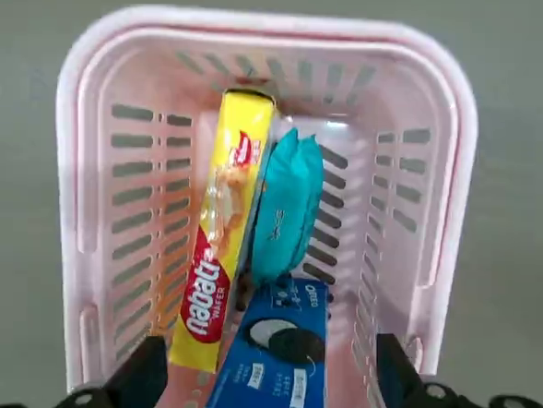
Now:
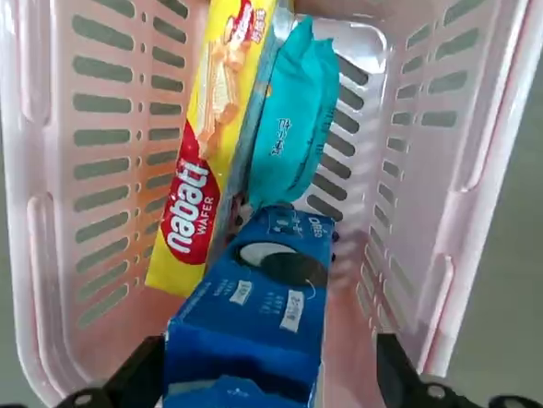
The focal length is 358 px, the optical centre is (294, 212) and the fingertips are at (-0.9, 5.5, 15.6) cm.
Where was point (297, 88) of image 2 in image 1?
[288, 184]
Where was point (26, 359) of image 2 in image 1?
out of view
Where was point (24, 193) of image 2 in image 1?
[77, 310]
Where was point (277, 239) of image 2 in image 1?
[279, 314]
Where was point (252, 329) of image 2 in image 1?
out of view
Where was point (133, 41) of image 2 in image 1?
[152, 164]
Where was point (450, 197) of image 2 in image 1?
[416, 290]
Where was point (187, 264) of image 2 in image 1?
[205, 343]
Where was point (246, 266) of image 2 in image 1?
[257, 347]
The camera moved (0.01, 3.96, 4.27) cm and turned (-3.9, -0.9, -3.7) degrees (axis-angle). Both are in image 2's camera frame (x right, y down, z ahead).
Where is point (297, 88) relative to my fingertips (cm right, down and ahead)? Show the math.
In image 1: (288, 184)
Lens distortion: small
Without the rotation = (288, 184) rotated by (3.9, 0.9, 3.7) degrees = (296, 159)
Shift in y = 159 - 88 = 71 px
Pixels from centre = 159 - 212 = -53 px
Depth = (focal length * move down - pixels from centre * move ahead) / shift = (358 * 3.96 - (-53) * 4.27) / 71 = (1417.68 - (-226.31)) / 71 = 1643.99 / 71 = 23.2 cm
Right of the camera = (x - centre x) * depth / focal length = (297 - 294) * 23.2 / 358 = 0.2 cm
Down from the camera = (y - centre y) * depth / focal length = (88 - 212) * 23.2 / 358 = -8.0 cm
Offset = (right, down, depth) - fingertips = (0.2, -8.0, 23.2) - (-0.9, 5.5, 15.6) = (1.1, -13.5, 7.6) cm
Is that point where the fingertips would close? no
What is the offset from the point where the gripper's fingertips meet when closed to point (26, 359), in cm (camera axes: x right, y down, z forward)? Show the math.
In image 1: out of view, so can't triangulate
Depth by eye: about 17.0 cm
Right of the camera: about -12.9 cm
Down from the camera: about 7.1 cm
Offset = (right, down, depth) - fingertips = (-12.9, 7.1, 17.0) - (-0.9, 5.5, 15.6) = (-12.0, 1.6, 1.4) cm
Is that point where the fingertips would close? no
